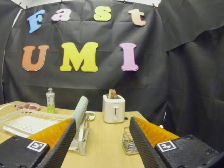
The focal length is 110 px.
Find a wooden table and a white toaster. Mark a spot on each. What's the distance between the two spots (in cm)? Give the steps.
Wooden table: at (105, 155), depth ≈ 26.6 cm
White toaster: at (113, 109), depth ≈ 57.2 cm
Gap across the image ≈ 10.3 cm
Depth gap = 57.2 − 26.6 = 30.6 cm
Total distance = √(gap across the image² + depth gap²) = √(10.3² + 30.6²) = 32.3 cm
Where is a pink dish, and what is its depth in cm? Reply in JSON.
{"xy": [28, 106], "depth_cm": 67.0}
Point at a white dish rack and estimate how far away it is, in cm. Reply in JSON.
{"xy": [29, 122], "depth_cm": 40.1}
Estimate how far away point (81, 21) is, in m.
0.926
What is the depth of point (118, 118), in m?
0.567
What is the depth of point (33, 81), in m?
0.871
